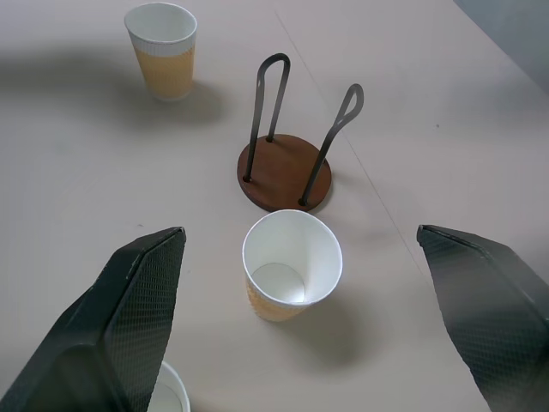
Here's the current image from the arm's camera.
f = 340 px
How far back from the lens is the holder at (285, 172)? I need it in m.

0.374m

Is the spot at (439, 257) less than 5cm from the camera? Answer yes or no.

no

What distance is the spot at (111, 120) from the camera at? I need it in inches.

15.0in

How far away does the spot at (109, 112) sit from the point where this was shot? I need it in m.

0.387m

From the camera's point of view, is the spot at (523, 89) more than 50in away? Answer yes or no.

no

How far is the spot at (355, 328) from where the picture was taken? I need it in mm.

310mm

